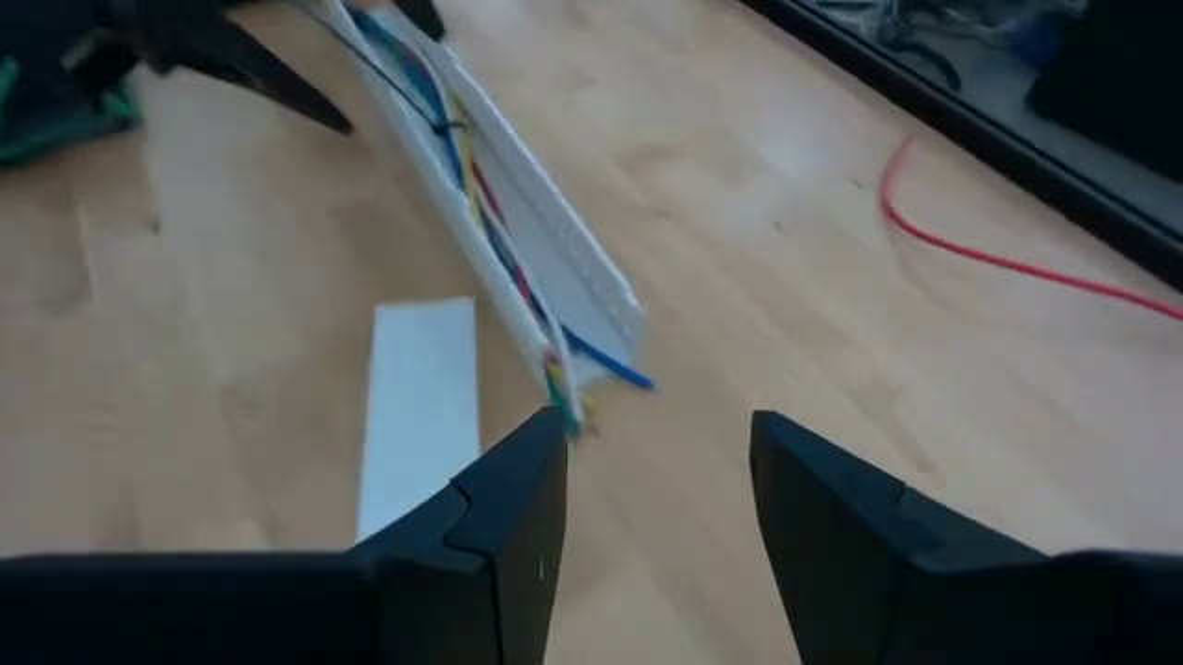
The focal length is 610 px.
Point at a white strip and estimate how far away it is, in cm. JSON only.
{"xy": [426, 416], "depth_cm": 28.4}
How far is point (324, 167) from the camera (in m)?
0.391
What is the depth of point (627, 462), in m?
0.272
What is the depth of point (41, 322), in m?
0.313
